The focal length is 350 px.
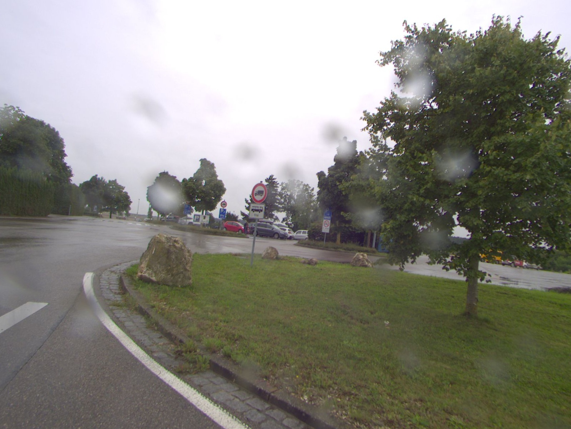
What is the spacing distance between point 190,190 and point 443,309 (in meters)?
27.9

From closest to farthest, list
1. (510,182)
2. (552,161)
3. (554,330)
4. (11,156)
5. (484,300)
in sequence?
(552,161) → (510,182) → (554,330) → (484,300) → (11,156)

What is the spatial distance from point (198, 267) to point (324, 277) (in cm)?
351

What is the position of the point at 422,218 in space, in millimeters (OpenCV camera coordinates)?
(2523, 80, 6354)

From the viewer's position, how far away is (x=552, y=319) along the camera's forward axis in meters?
7.30

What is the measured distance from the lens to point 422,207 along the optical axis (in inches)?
221

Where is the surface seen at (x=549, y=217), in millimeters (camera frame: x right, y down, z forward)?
(3682, 44, 4724)

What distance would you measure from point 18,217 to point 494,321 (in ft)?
89.3

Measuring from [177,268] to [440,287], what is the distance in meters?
6.83

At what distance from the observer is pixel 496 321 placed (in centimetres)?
660

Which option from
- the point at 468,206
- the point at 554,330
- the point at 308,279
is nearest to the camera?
the point at 468,206

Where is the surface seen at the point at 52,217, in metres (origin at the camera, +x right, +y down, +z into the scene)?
(-18.87, 0.27, 29.73)

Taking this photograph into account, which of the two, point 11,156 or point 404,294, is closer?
point 404,294

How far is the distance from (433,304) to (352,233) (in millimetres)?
22454

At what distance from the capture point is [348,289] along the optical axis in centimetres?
868

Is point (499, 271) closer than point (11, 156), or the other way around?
point (499, 271)

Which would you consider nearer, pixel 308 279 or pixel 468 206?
pixel 468 206

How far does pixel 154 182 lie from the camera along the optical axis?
2435 inches

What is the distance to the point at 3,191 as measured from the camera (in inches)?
913

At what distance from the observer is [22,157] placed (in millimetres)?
32265

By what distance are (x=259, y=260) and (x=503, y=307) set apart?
731 centimetres

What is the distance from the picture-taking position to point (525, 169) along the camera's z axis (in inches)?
208

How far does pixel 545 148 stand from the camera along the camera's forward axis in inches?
162
